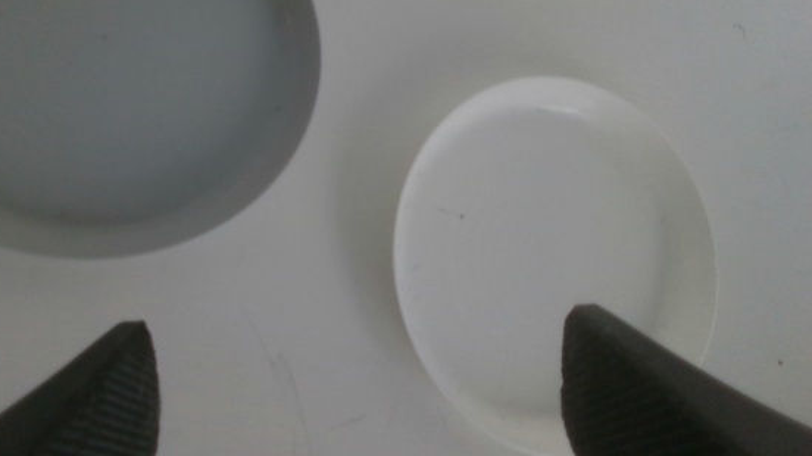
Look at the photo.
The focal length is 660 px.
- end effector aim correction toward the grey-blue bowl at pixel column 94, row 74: 11 centimeters to the left / 1 centimeter up
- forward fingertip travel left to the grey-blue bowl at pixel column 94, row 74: 19 centimeters
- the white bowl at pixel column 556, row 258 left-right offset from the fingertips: 11 centimeters to the right
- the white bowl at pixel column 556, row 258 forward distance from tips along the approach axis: 21 centimeters
